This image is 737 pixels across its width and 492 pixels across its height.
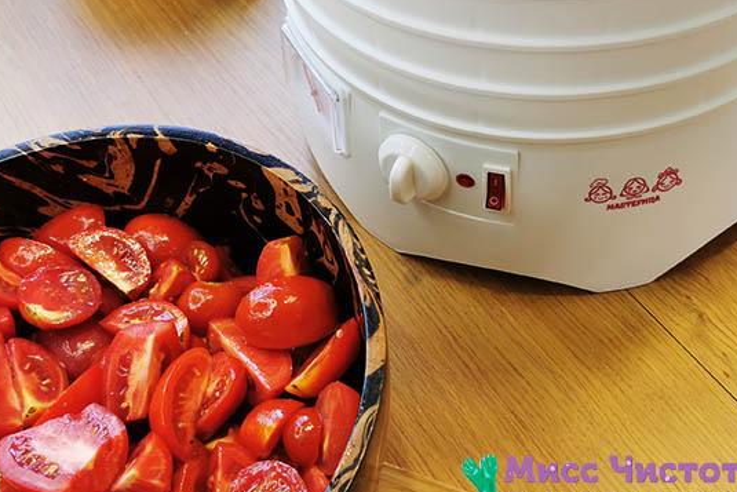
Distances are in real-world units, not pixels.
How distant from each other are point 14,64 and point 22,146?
308 mm

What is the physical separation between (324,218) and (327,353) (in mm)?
63

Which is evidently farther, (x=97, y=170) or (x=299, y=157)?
(x=299, y=157)

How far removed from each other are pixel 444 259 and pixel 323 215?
0.18 metres

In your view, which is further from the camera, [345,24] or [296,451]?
[345,24]

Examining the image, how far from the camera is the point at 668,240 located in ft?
1.83

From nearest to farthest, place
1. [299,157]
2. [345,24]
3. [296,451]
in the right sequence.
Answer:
[296,451], [345,24], [299,157]

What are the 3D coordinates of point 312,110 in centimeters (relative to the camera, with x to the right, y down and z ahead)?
(-4, -9, 60)

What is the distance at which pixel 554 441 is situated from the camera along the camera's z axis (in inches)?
20.7

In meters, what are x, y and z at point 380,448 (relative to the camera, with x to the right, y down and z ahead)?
(0.01, 0.09, 0.40)

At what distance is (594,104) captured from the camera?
460mm

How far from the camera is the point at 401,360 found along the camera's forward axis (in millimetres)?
564

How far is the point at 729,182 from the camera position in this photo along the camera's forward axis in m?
0.54

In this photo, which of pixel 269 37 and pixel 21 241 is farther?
pixel 269 37

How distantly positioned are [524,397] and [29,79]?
46 cm

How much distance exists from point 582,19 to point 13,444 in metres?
0.31

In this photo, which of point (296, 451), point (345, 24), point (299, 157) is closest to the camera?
point (296, 451)

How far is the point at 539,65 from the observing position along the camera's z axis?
1.46 feet

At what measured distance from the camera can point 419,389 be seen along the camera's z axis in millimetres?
549

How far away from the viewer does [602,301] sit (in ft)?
1.93

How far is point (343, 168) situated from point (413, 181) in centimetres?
9

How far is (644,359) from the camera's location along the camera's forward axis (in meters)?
0.56

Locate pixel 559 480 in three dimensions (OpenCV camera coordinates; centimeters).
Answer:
(11, 13, 51)
